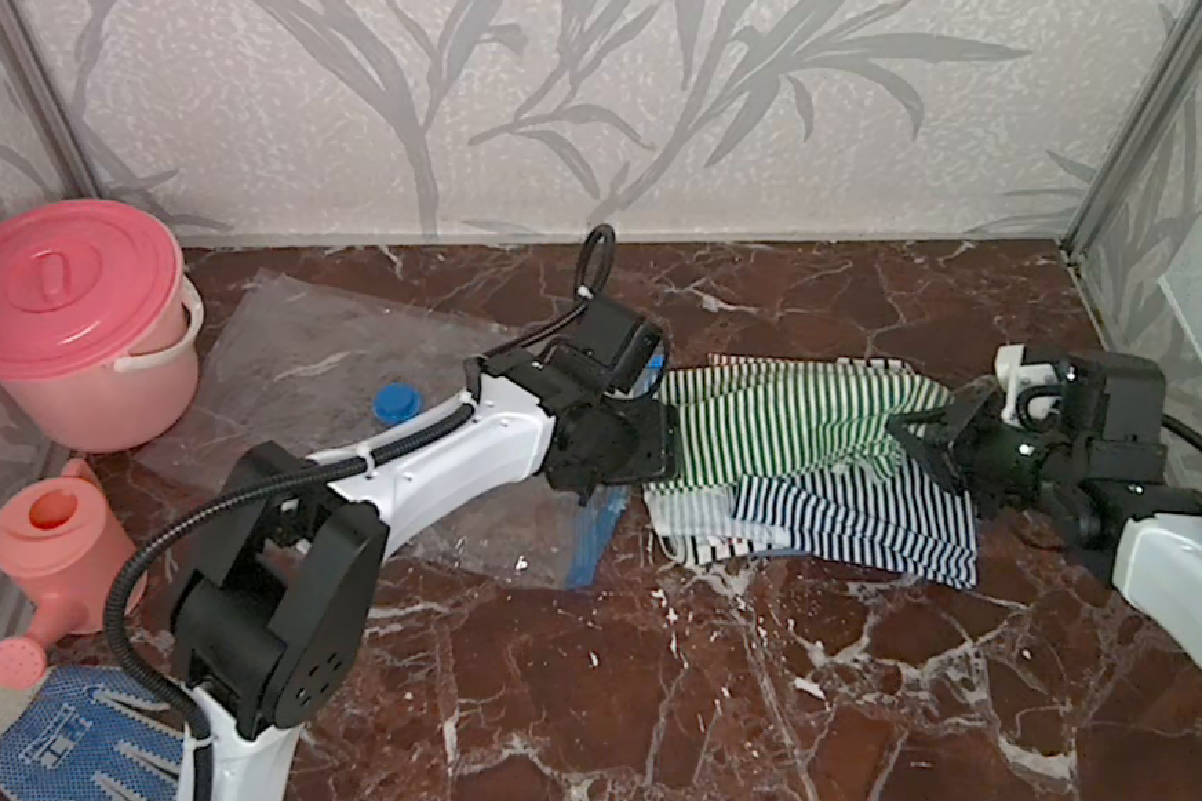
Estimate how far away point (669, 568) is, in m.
0.962
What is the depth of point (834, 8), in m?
1.042
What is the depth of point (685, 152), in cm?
118.5
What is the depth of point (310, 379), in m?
1.115
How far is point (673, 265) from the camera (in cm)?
121.4
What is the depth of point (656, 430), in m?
0.846
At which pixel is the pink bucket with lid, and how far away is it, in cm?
(87, 317), 91.3 cm
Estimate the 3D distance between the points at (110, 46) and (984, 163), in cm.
98.3
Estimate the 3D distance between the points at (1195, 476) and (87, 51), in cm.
124.9
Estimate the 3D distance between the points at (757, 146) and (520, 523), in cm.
52.5
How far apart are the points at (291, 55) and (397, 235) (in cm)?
26.5
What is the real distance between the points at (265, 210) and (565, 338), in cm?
61.3
